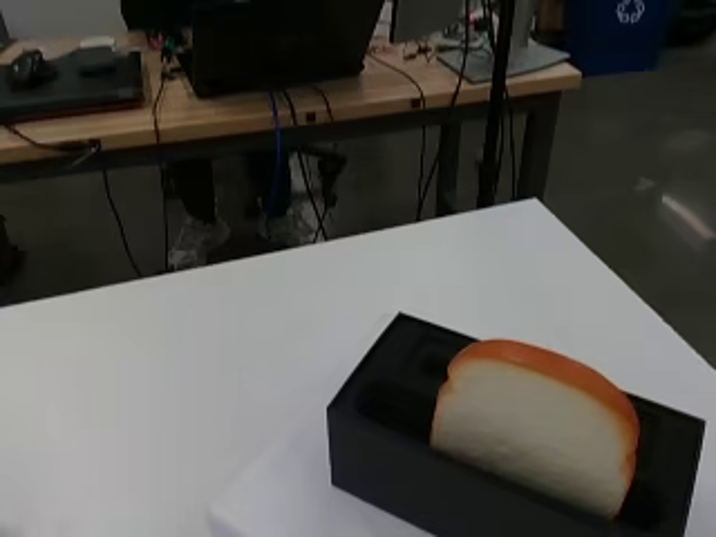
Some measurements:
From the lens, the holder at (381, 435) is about 38.7cm away.
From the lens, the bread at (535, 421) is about 34.9cm away.
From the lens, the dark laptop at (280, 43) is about 131.8cm away.
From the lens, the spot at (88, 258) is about 228.6cm away.
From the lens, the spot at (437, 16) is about 142.5cm away.
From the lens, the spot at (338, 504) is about 42.9cm away.
